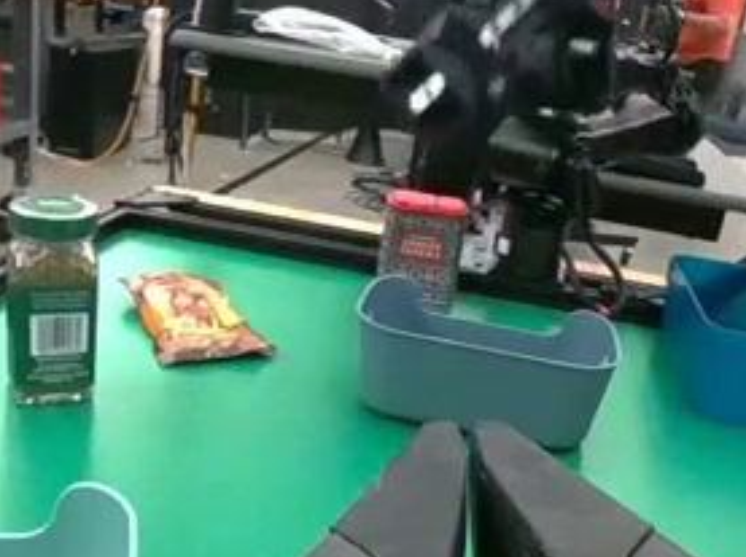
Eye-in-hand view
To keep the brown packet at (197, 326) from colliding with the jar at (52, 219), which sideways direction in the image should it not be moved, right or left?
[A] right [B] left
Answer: B
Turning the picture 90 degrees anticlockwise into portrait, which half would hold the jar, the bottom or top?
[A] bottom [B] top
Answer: A
